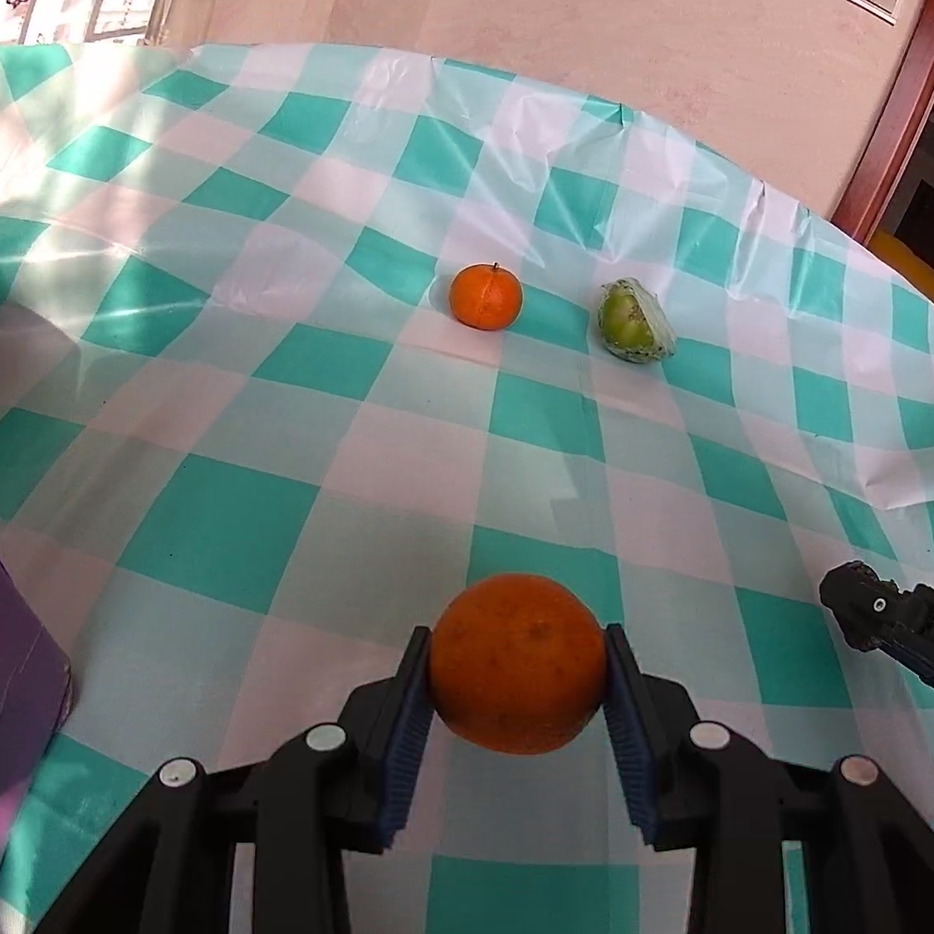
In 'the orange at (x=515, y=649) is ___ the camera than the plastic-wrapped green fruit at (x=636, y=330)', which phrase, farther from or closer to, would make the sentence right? closer to
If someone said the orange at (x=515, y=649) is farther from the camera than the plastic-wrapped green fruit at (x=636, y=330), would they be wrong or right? wrong
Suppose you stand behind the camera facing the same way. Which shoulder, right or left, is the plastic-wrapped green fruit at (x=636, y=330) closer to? right
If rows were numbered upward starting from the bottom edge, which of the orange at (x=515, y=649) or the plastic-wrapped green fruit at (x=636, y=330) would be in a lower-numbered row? the orange
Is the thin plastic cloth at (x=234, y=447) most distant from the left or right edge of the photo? right
